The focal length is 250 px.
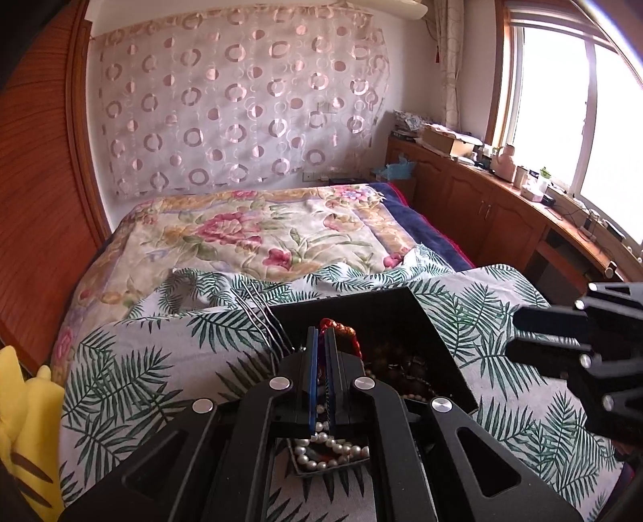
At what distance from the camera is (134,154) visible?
4.300 feet

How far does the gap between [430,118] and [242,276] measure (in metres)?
2.07

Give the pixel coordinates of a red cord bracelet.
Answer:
(342, 329)

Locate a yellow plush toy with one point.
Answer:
[24, 422]

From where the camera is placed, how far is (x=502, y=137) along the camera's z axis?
1.28 meters

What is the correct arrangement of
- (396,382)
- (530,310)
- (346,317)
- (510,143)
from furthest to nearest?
(510,143) > (346,317) > (396,382) > (530,310)

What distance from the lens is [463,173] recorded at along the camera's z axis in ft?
4.15

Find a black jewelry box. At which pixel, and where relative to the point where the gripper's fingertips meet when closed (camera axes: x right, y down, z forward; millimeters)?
(402, 313), offset (74, 2, 82)

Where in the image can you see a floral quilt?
[261, 229]

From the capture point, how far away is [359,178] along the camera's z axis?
6.551 ft

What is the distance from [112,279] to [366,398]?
853mm

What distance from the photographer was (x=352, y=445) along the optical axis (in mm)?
145

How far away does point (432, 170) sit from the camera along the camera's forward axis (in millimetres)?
1517

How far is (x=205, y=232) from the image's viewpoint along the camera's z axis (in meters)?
0.91

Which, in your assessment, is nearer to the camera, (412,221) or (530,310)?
(530,310)

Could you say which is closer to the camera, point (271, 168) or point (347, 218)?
point (347, 218)

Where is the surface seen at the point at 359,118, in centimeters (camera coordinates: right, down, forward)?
(30.7, -124.7, 169.1)

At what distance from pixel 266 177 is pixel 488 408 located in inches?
78.42

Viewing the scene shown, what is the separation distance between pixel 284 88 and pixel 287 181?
778 millimetres

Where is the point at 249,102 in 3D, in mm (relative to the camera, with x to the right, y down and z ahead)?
(-512, -1232, 1415)

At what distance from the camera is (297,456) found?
0.14 m
